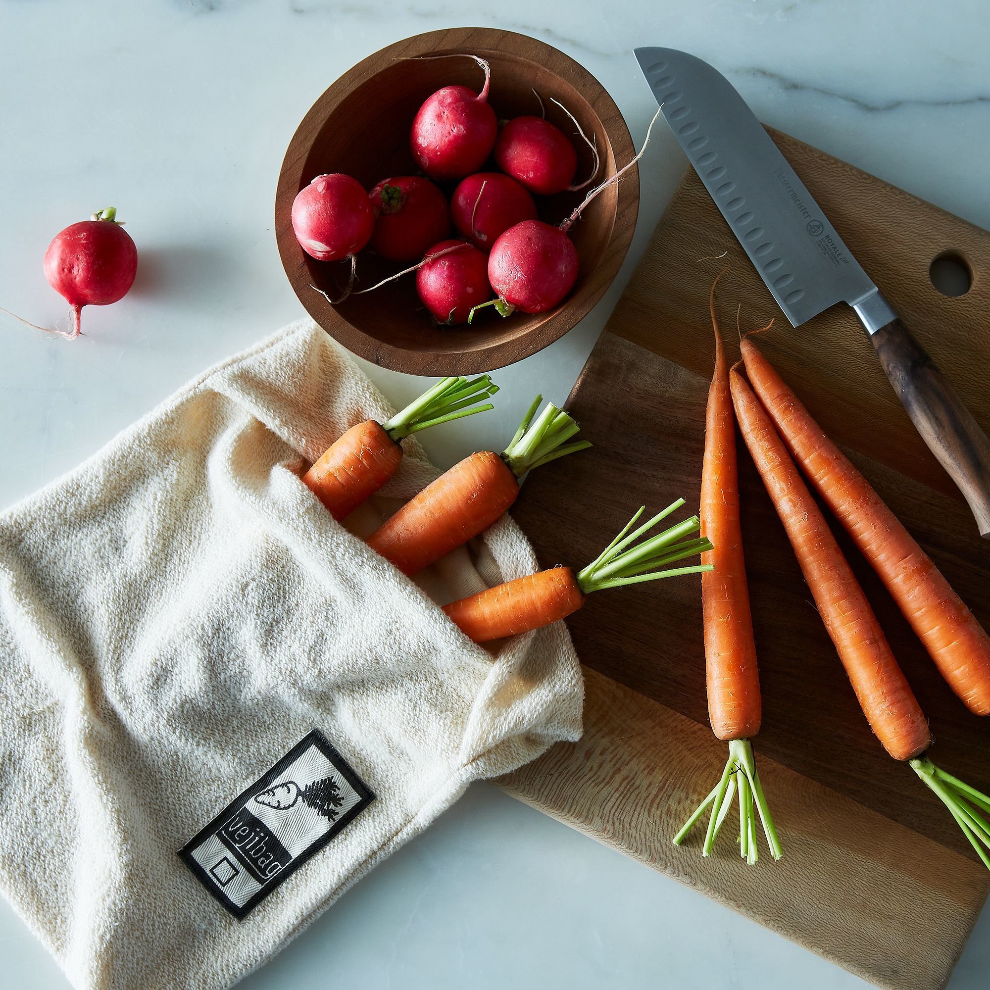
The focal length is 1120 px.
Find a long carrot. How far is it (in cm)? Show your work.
Location: (728, 627)
Edge pixels: (717, 279), (748, 861)
Size in pixels = √((748 - 717)² + (861 - 279)²) = 583 px
True size ≈ 28.6 cm
Depth = focal length × true size / size in pixels = 1120 × 28.6 / 583 = 54.9 cm
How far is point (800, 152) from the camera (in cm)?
57.3
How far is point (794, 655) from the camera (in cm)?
56.5
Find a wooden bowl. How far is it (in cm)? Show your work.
Location: (385, 152)
Edge pixels: (340, 342), (560, 51)
Size in pixels = √((560 - 340)² + (342 - 51)²) = 365 px
True size ≈ 17.2 cm
Depth = focal length × true size / size in pixels = 1120 × 17.2 / 365 = 52.8 cm
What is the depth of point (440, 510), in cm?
54.6
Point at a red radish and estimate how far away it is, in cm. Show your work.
Location: (540, 257)
Edge pixels: (469, 321), (657, 111)
Size in pixels = √((657 - 469)² + (321 - 111)²) = 282 px
True size ≈ 12.9 cm
Depth = focal length × true size / size in pixels = 1120 × 12.9 / 282 = 51.2 cm
